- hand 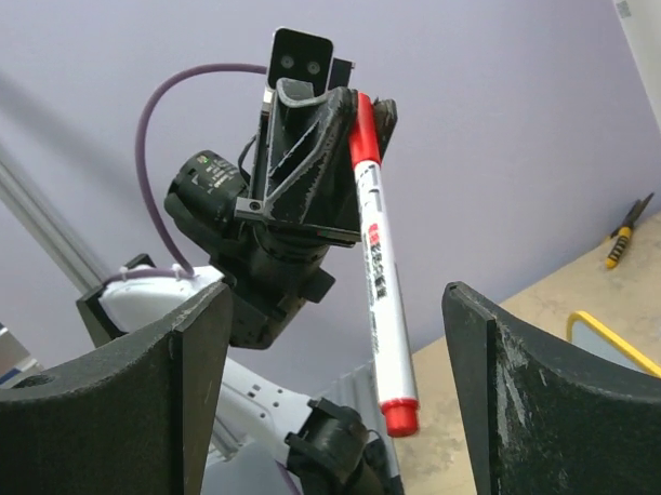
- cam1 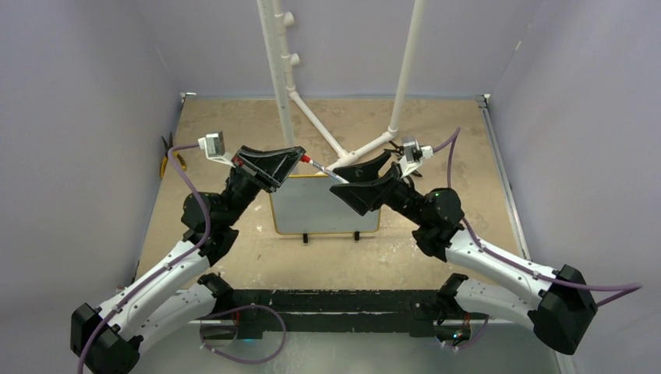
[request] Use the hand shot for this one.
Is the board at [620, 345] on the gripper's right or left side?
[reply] right
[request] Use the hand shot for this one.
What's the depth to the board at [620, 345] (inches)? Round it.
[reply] 11
